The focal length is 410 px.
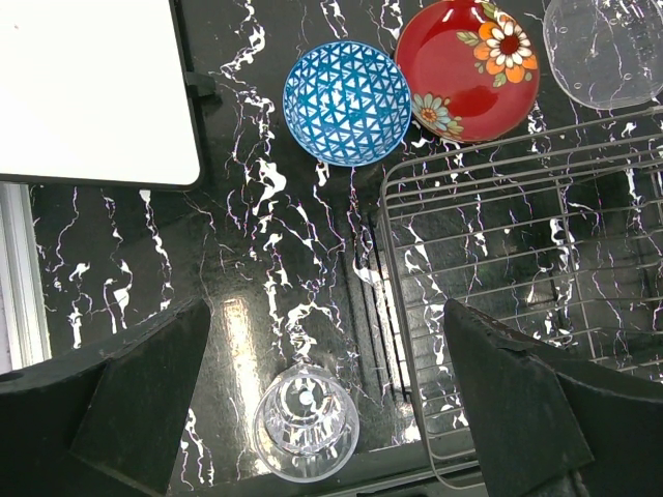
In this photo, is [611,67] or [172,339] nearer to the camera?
[172,339]

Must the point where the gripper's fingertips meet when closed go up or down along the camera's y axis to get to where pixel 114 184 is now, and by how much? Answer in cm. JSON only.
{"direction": "up", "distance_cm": 7.2}

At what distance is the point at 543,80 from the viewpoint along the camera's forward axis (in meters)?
0.45

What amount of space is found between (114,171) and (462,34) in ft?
1.23

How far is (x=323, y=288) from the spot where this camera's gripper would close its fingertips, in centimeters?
26.2

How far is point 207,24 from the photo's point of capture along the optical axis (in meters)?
0.42

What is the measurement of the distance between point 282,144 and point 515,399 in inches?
14.42

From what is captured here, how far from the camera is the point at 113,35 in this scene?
1.093 feet

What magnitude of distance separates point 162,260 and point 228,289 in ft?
0.23

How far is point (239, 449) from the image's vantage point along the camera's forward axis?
15.47 inches

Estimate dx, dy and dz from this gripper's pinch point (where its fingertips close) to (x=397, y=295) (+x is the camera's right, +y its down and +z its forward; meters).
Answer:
(0.066, 0.024, 0.252)

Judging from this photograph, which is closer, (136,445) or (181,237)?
(136,445)

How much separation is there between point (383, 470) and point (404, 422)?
0.173 ft

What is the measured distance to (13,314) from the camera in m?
0.38

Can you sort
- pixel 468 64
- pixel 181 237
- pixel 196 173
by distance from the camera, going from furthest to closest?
pixel 468 64 → pixel 181 237 → pixel 196 173

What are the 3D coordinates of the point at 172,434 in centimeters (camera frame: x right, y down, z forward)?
(-4.6, 5.2, 11.4)

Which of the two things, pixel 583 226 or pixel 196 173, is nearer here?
pixel 196 173

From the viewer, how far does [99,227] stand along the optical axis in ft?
1.29

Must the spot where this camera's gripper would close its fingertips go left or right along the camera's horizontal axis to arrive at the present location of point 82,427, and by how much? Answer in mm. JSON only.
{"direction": "left", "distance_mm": 43}

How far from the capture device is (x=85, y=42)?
1.026 ft

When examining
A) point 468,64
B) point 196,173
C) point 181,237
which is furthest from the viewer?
point 468,64

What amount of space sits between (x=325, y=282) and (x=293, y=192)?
0.320 ft

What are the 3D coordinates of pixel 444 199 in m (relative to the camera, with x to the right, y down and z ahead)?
(0.118, -0.056, 0.427)

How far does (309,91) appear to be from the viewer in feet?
1.30

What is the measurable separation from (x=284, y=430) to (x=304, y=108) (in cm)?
31.1

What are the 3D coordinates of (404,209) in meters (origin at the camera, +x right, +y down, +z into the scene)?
(0.075, -0.045, 0.423)

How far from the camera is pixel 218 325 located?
0.40 meters
